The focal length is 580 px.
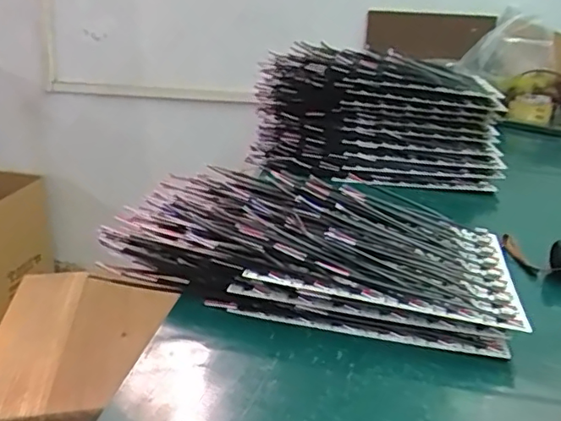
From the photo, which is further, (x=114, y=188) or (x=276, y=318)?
(x=114, y=188)

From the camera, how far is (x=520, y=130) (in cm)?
108.1

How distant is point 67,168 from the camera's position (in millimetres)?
1643

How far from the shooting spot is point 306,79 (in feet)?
2.900

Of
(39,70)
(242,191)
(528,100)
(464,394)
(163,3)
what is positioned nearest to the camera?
(464,394)

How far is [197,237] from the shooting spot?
21.22 inches

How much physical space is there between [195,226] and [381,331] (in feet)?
0.646

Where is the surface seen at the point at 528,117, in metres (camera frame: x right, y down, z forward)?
(0.478, -0.179, 1.118)

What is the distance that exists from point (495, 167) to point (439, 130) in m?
0.095

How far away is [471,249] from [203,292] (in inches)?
10.72

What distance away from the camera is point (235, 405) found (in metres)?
0.402

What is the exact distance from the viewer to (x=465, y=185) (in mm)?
807

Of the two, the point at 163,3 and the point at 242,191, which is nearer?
the point at 242,191

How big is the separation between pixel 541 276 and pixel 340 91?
1.330 ft

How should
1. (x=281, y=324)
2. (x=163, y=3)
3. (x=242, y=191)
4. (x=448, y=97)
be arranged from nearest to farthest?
(x=281, y=324) → (x=242, y=191) → (x=448, y=97) → (x=163, y=3)

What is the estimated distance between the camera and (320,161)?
846mm

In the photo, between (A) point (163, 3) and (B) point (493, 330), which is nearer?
(B) point (493, 330)

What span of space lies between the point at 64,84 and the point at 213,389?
136.7 centimetres

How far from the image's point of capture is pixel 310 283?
1.614 feet

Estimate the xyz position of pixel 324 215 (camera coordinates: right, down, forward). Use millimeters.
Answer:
(44, 5, 583)

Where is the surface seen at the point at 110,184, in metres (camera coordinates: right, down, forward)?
(-0.475, -0.072, 1.628)

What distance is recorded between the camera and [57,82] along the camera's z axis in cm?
158.2

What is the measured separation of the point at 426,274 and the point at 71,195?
1.347 m
